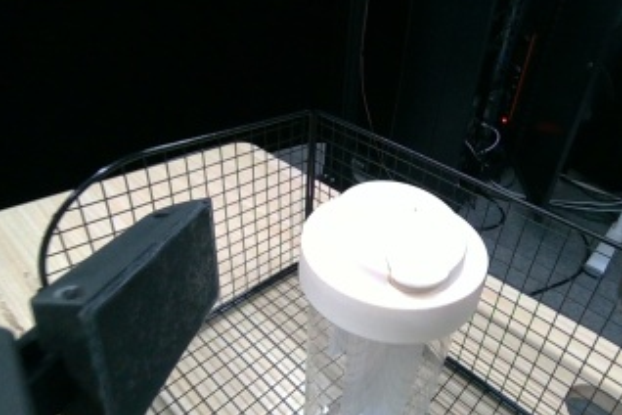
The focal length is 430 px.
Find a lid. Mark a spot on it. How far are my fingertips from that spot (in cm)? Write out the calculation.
Where the fingertips would meet: at (408, 206), depth ≈ 11.2 cm
Lid: at (394, 255), depth ≈ 16.6 cm
Ahead = object depth − fingertip depth = 16.6 − 11.2 = 5.4 cm
Right of the fingertips ≈ -0.1 cm
Down from the fingertips ≈ 2.2 cm
Total distance = √(ahead² + right² + down²) = √(5.4² + (-0.1)² + 2.2²) = 5.8 cm
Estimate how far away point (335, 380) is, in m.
0.200
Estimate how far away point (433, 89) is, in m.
1.578
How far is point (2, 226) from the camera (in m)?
0.421
